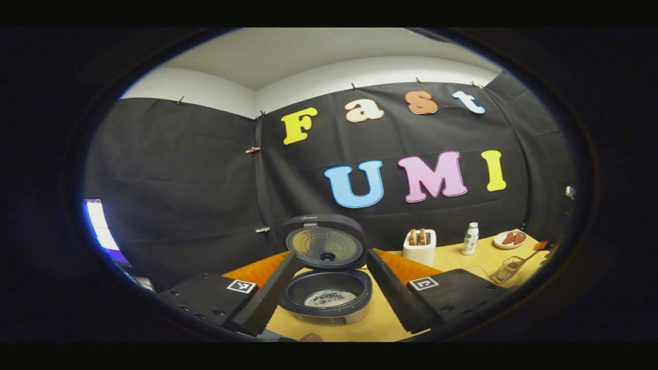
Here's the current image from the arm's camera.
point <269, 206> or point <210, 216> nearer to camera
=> point <210, 216>
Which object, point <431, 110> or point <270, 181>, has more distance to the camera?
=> point <270, 181>
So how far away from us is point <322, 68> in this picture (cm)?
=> 114.7
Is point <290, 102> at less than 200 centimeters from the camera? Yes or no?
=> Yes.
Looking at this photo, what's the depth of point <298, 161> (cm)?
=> 109.5
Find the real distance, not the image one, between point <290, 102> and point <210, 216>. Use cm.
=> 120.5
